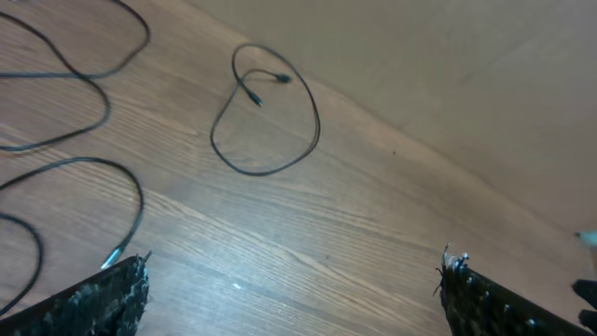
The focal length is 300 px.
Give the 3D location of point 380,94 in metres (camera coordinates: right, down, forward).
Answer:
(0.179, -0.165, 0.672)

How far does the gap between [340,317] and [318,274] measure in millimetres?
77

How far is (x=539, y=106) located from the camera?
0.591 meters

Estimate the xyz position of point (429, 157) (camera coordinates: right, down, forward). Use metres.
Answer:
(0.322, -0.029, 0.747)

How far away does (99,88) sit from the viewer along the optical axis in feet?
1.507

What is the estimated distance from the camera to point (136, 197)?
0.430 meters

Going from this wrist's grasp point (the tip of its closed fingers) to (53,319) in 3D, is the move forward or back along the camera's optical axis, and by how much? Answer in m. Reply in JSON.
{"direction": "back", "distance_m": 0.035}

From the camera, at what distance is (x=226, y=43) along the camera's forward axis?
60.4cm

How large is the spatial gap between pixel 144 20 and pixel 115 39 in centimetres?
6.9

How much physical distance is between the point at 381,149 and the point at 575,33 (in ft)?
1.207

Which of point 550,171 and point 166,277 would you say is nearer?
point 166,277

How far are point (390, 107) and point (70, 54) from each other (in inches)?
23.99

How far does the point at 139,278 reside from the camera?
0.091 metres

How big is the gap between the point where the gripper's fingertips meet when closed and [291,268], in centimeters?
41.4

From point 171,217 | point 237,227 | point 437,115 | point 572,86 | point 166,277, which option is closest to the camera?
point 166,277

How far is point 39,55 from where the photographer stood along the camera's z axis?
17.46 inches

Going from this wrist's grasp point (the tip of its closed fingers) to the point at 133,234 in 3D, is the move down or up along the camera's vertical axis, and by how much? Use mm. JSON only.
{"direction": "down", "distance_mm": 56}

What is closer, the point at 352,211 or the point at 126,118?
the point at 126,118

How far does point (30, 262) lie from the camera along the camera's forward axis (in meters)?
0.355

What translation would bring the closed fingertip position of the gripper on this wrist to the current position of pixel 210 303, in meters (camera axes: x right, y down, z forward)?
(-0.123, 0.155, 0.325)

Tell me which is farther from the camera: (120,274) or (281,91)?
(281,91)

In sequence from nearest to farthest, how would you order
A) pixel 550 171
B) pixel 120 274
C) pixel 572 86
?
pixel 120 274 → pixel 572 86 → pixel 550 171

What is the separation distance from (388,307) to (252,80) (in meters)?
0.496

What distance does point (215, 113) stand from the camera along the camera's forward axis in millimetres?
536

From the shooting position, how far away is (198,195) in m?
0.469

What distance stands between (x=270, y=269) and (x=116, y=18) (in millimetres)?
502

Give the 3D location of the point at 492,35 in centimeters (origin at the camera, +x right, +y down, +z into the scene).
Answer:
(32.6, -22.5, 50.5)
